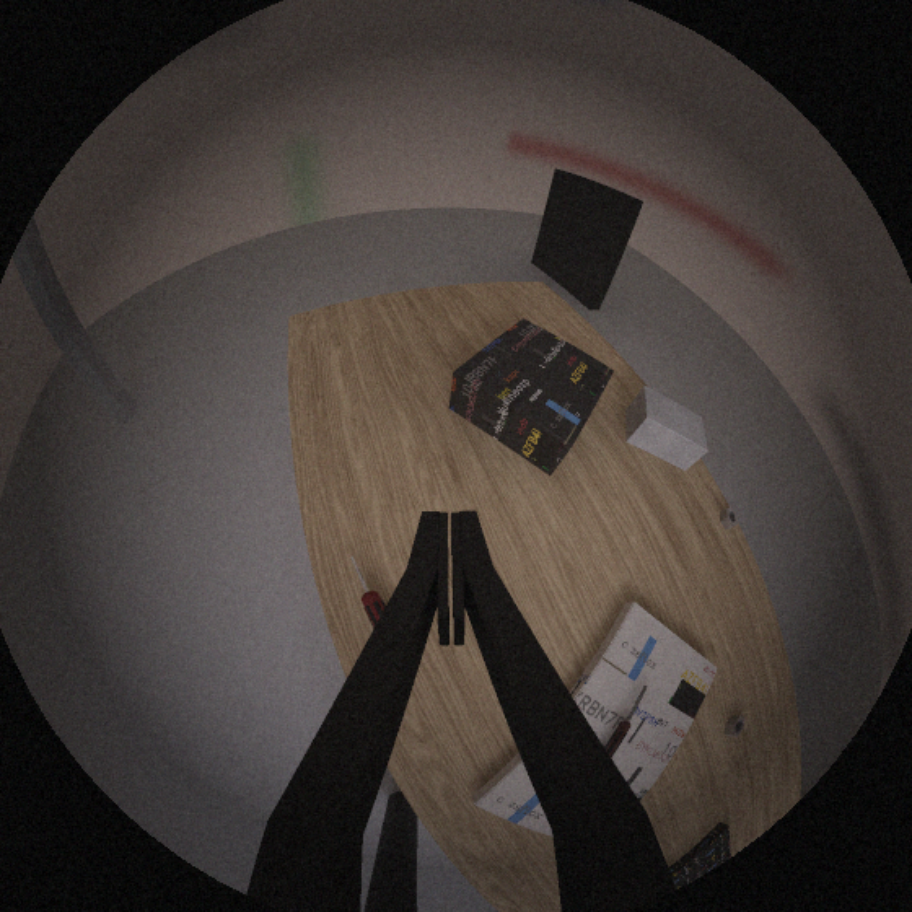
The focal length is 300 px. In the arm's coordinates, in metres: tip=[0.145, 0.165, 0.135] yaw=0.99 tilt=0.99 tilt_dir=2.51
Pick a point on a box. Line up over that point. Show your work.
Box: pixel (530, 393)
Going straight down, the gripper lands at: (433, 591)
Offset right in the image ≈ 0.088 m
Offset up in the image ≈ 0.169 m
Image right, in the arm's axes = (cos(yaw), sin(yaw)) = (cos(0.99), sin(0.99)) = (0.549, 0.836)
Image up, in the arm's axes = (-sin(yaw), cos(yaw)) = (-0.836, 0.549)
Move = offset right × image right + offset up × image up = 0.088 × (0.549, 0.836) + 0.169 × (-0.836, 0.549) = (-0.093, 0.166) m
Target = tip + move = (0.145, 0.165) + (-0.093, 0.166) = (0.052, 0.331) m
Distance to move = √((-0.093)² + 0.166²) = 0.190 m
Lined up before moving (within 0.02 m)? 0.190 ≥ 0.02, so no
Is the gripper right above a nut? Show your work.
Nut: pixel (725, 518)
Going straight down, the gripper lands at: (433, 591)
Offset right in the image ≈ 0.372 m
Offset up in the image ≈ 0.041 m
Image right, in the arm's axes = (cos(yaw), sin(yaw)) = (cos(0.99), sin(0.99)) = (0.549, 0.836)
Image up, in the arm's axes = (-sin(yaw), cos(yaw)) = (-0.836, 0.549)
Move = offset right × image right + offset up × image up = 0.372 × (0.549, 0.836) + 0.041 × (-0.836, 0.549) = (0.170, 0.334) m
Target = tip + move = (0.145, 0.165) + (0.170, 0.334) = (0.315, 0.499) m
Distance to move = √(0.170² + 0.334²) = 0.375 m
Lined up (within 0.02 m)? 0.375 ≥ 0.02, so no
